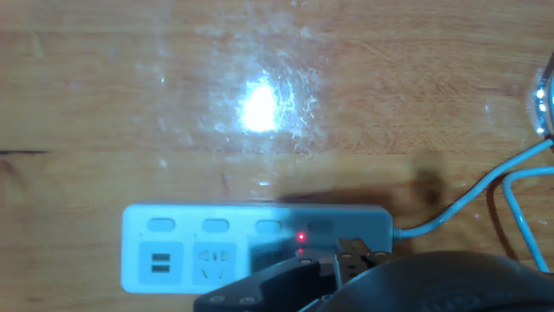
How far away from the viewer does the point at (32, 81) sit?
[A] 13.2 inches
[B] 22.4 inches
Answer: [A]
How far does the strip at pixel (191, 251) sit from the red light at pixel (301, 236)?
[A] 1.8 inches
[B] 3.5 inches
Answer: [B]
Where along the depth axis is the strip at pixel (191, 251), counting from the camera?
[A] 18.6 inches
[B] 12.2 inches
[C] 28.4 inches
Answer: [B]
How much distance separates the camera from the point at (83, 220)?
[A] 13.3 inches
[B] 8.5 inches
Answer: [A]
